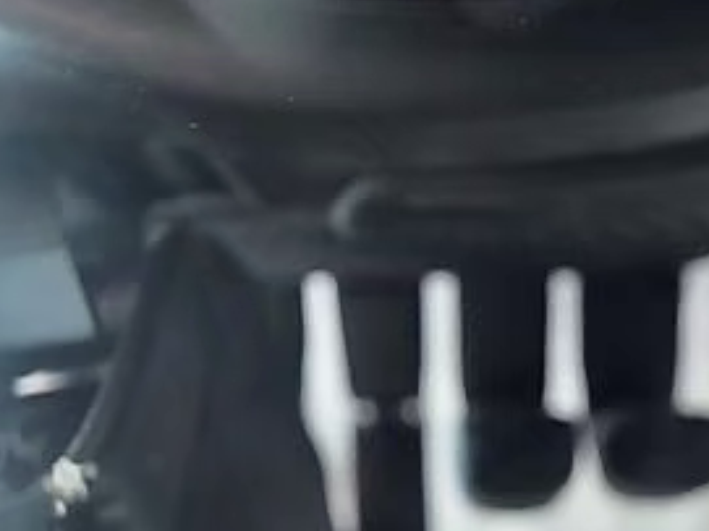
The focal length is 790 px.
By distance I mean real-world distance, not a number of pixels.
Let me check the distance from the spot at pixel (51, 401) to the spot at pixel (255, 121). 2.4cm.
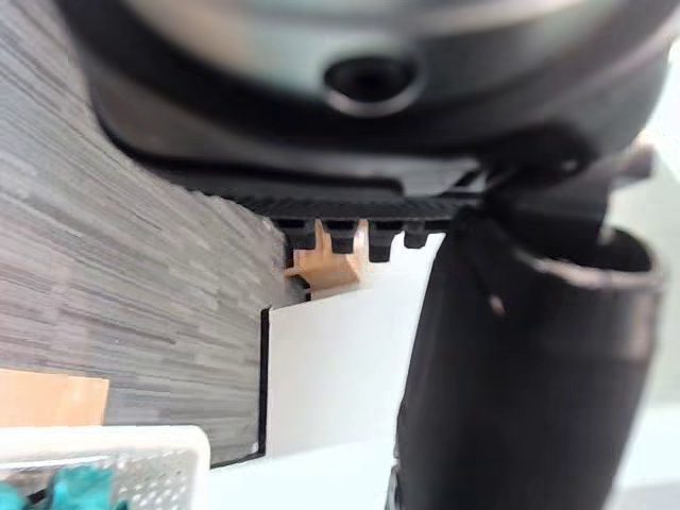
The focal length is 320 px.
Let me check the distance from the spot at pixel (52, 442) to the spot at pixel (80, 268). 83.0cm.
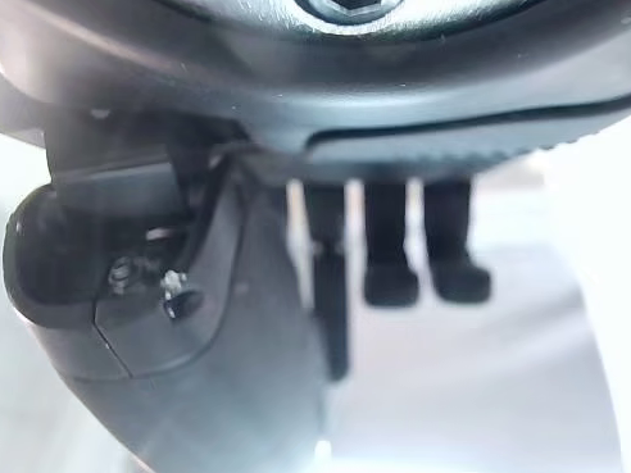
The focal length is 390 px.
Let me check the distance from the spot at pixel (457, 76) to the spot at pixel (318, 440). 7.2cm.
